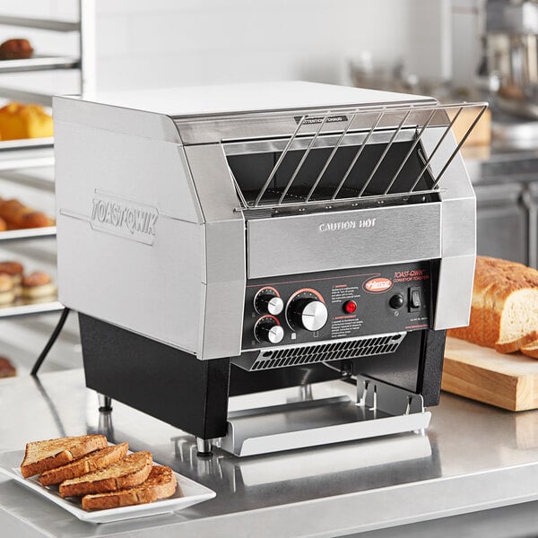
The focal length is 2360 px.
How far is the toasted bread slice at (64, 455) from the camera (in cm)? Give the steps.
Endpoints: (20, 469), (106, 438)
Real size ~ 10.3 cm
Apparent size = sqrt((106 - 20)**2 + (469 - 438)**2) = 91 px
Distance from the camera = focal length * real size / apparent size = 2360 * 10.3 / 91 = 267.1 cm
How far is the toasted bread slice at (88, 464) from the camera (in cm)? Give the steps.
Endpoints: (41, 484), (128, 448)
Real size ~ 10.4 cm
Apparent size = sqrt((128 - 41)**2 + (484 - 448)**2) = 94 px
Distance from the camera = focal length * real size / apparent size = 2360 * 10.4 / 94 = 261.1 cm
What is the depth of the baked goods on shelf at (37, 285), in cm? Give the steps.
Endpoints: (21, 285), (55, 285)
Real size ~ 6.6 cm
Apparent size = 55 - 21 = 34 px
Distance from the camera = focal length * real size / apparent size = 2360 * 6.6 / 34 = 458.1 cm
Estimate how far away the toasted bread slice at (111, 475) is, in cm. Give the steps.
Endpoints: (61, 497), (152, 459)
Real size ~ 10.7 cm
Apparent size = sqrt((152 - 61)**2 + (497 - 459)**2) = 99 px
Distance from the camera = focal length * real size / apparent size = 2360 * 10.7 / 99 = 255.1 cm
